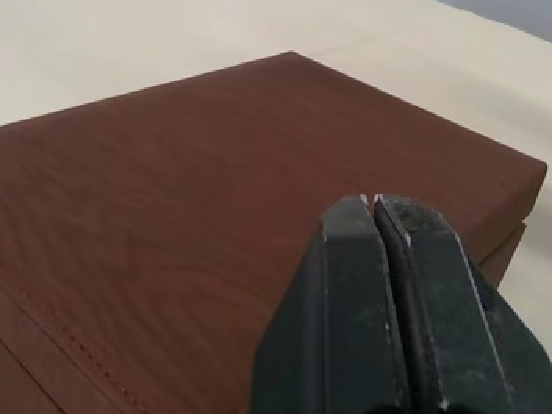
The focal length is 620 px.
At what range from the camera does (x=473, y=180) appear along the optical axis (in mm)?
262

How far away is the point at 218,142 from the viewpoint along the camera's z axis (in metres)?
0.250

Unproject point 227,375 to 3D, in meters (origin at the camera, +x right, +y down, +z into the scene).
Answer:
(-0.012, 0.042, 0.159)

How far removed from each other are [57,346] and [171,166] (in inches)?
3.43

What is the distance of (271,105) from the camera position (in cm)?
28.6

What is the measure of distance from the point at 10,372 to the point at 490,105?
47.3 cm

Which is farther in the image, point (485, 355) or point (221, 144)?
point (221, 144)

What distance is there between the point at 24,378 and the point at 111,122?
0.105 meters

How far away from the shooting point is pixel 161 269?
18.7 cm

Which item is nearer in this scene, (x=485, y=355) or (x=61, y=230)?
(x=485, y=355)

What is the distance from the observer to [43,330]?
0.543 ft

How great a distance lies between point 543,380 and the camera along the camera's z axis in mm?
61

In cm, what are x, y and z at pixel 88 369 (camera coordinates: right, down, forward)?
(-4.5, 3.9, 15.6)

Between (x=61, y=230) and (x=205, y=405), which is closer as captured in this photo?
(x=205, y=405)

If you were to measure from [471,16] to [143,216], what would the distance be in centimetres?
68.4

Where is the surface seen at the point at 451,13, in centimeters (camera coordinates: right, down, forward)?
(22.7, -25.1, 77.3)

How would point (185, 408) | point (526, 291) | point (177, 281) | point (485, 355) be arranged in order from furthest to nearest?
point (526, 291), point (177, 281), point (185, 408), point (485, 355)

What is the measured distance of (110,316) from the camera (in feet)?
0.559

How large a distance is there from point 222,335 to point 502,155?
0.182 metres

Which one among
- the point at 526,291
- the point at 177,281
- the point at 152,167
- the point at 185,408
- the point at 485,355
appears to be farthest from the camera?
the point at 526,291

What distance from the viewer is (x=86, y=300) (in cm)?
17.4

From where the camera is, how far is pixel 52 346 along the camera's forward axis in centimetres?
16.4

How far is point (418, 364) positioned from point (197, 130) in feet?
0.676
